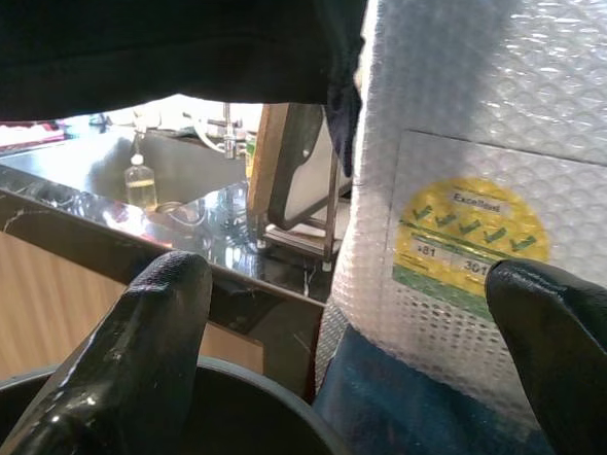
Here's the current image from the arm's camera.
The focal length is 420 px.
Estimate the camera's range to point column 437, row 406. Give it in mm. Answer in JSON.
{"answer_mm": 301}
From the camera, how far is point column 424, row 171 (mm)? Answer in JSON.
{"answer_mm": 228}
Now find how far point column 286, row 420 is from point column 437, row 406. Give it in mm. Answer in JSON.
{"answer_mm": 121}
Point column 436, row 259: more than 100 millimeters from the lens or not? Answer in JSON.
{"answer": true}
